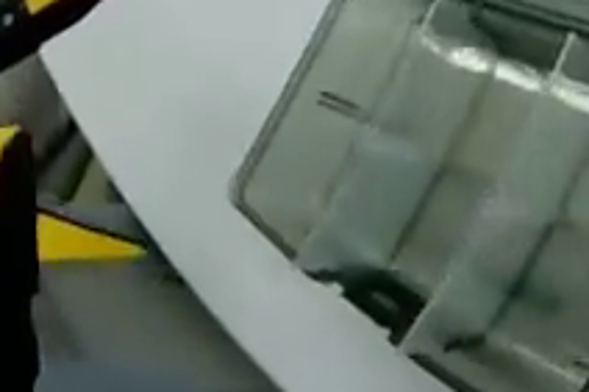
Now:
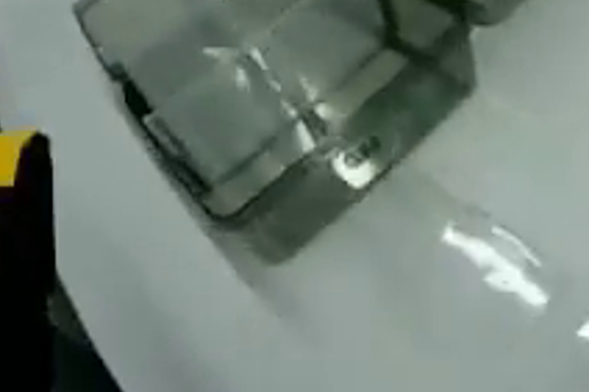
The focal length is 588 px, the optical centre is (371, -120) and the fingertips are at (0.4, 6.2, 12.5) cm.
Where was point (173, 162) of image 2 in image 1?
[458, 386]
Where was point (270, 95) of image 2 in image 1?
[525, 251]
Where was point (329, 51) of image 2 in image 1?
[565, 154]
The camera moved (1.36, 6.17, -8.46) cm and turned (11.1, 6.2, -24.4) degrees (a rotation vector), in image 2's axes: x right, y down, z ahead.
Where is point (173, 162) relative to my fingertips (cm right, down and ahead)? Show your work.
In image 1: (458, 386)
Lens distortion: too large to triangulate
Estimated depth: about 17.7 cm
Right of the camera: about -6.8 cm
Down from the camera: about 9.7 cm
From the fingertips = (right, down, depth) - fingertips = (-6.8, 9.7, 17.7) - (0.4, 6.2, 12.5) = (-7.2, 3.5, 5.2) cm
Is that point where the fingertips would close? no
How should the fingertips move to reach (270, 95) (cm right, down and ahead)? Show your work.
In image 1: (525, 251)
Lens distortion: too large to triangulate
Estimated depth: about 22.3 cm
Right of the camera: about -4.0 cm
Down from the camera: about 8.6 cm
From the fingertips = (right, down, depth) - fingertips = (-4.0, 8.6, 22.3) - (0.4, 6.2, 12.5) = (-4.4, 2.4, 9.8) cm
Is that point where the fingertips would close? no
